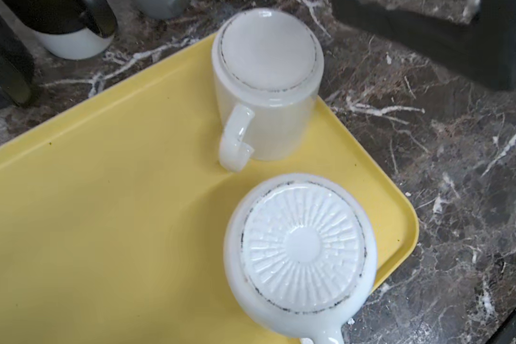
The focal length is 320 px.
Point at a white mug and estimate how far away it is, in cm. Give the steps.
Location: (299, 233)
Edges: (225, 270), (366, 297)
Size in the image = √((366 - 225)² + (297 - 270)²) = 144 px
Real size ≈ 8.1 cm
Distance = focal length × real size / size in the image = 320 × 8.1 / 144 = 18.0 cm
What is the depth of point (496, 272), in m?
0.294
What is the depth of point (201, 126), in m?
0.294
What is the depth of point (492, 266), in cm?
29.5
